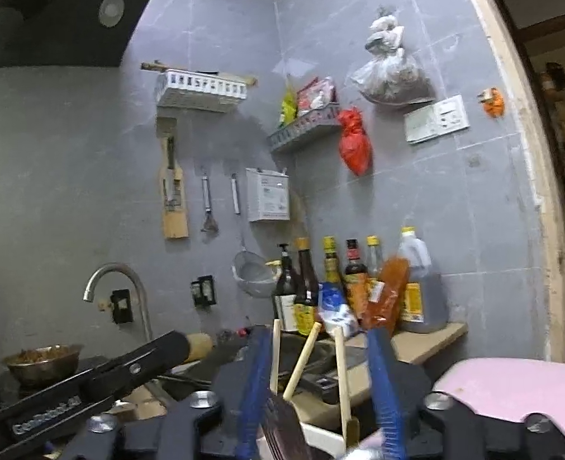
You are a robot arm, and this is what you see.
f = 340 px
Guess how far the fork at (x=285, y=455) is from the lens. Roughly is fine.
Roughly 0.10 meters.
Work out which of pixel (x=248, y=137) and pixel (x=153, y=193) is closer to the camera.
Pixel (x=153, y=193).
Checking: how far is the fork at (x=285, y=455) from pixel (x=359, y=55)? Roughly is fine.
Roughly 1.06 meters.
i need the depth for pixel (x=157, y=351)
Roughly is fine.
Roughly 0.17 meters.
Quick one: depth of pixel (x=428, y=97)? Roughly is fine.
Roughly 0.76 meters.
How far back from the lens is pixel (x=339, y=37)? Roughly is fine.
Roughly 0.99 meters.
